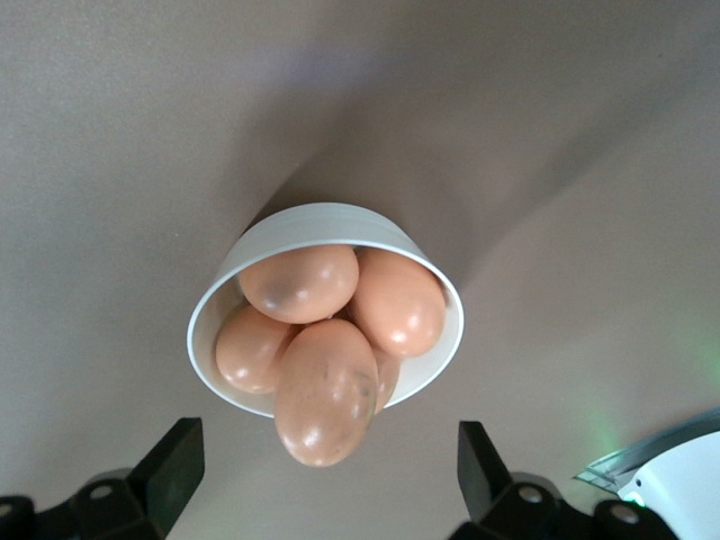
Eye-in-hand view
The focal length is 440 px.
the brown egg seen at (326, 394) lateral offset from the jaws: 3 mm to the left.
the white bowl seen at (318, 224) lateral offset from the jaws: 6 mm to the left.
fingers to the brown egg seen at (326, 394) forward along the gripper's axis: 5 mm.
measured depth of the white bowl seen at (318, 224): 169 mm.
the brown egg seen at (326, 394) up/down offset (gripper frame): 12 mm up.
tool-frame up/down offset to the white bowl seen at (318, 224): 77 mm up.
